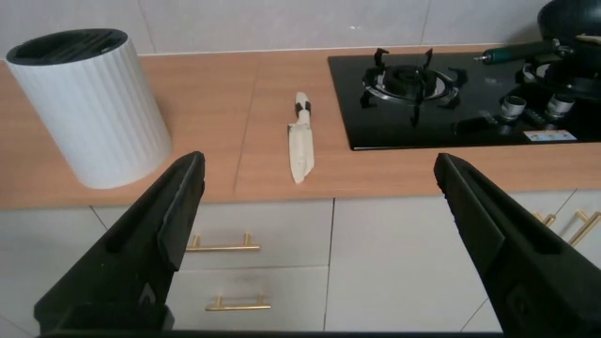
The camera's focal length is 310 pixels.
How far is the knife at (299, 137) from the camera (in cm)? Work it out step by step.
True span ≈ 4.2 cm
Edge pixels: (288, 138), (312, 137)
Apparent span = √((312 − 288)² + (138 − 137)²) = 24 px
Distance from the camera = focal length × true span / apparent span = 310 × 4.2 / 24 = 54.2 cm
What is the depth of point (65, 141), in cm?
41.3
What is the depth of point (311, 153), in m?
0.520
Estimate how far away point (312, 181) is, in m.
0.483
